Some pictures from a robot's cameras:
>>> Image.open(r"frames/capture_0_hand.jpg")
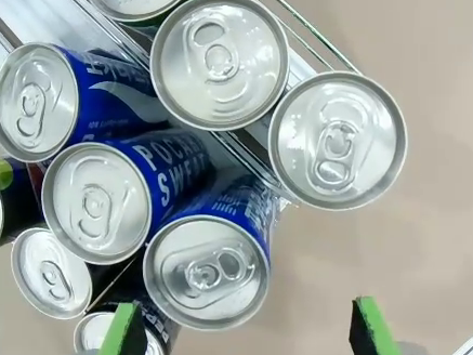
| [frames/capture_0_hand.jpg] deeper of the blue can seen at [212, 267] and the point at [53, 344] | point at [53, 344] |
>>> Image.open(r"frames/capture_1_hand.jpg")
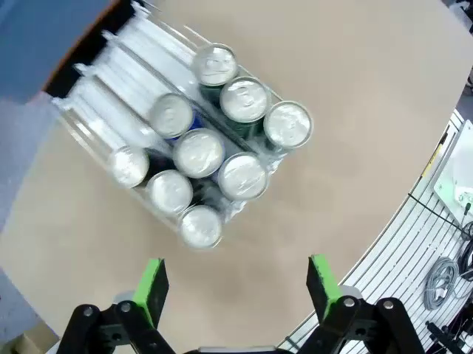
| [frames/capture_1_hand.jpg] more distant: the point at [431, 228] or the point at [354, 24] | point at [431, 228] |
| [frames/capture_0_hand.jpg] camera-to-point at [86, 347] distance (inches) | 7.4 |
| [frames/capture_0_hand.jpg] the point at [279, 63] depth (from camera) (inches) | 5.4 |
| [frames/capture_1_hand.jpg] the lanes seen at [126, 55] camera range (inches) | 16.2 |
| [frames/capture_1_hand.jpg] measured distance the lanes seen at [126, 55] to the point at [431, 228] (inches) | 30.8 |
